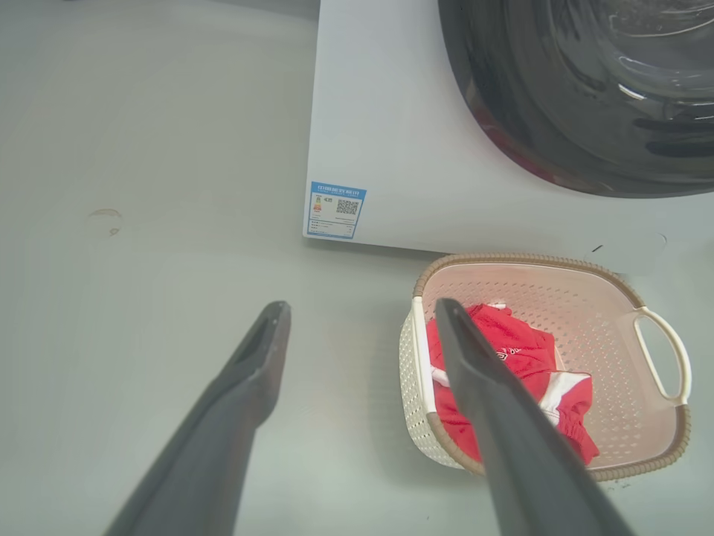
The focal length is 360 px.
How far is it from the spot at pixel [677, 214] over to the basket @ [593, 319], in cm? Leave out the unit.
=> 18.1
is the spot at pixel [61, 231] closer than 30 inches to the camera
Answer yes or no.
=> Yes
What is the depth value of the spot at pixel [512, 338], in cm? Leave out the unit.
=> 44.8
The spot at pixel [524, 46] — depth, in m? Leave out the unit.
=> 0.273
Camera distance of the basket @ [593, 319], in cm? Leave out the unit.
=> 47.0
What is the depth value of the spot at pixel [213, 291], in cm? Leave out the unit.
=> 50.9
